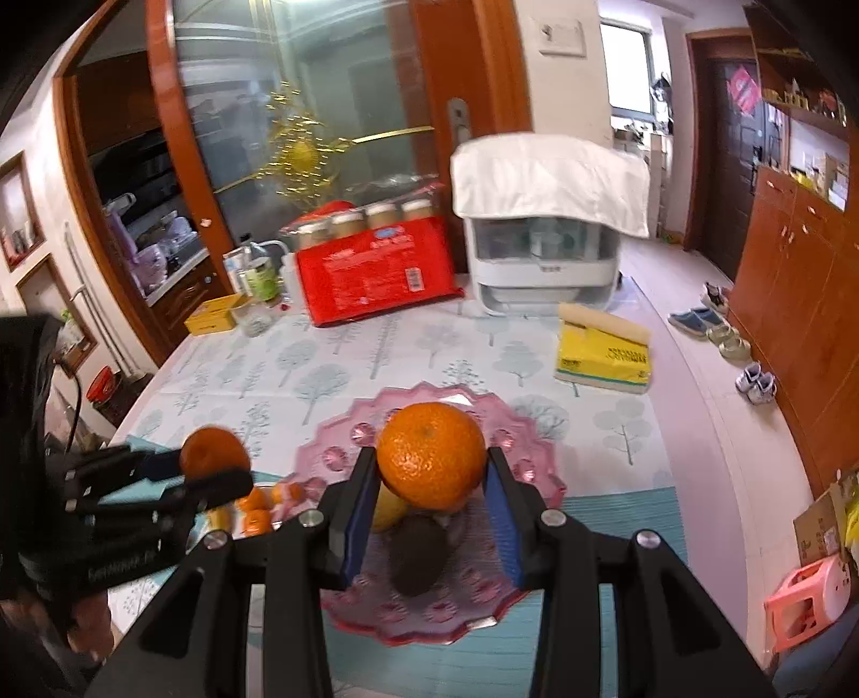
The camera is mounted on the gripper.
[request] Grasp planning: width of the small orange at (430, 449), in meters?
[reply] 0.038 m
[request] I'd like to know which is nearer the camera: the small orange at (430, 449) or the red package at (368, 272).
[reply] the small orange
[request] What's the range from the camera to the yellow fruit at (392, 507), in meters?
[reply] 0.281 m
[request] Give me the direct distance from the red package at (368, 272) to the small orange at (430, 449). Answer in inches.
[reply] 20.4 in
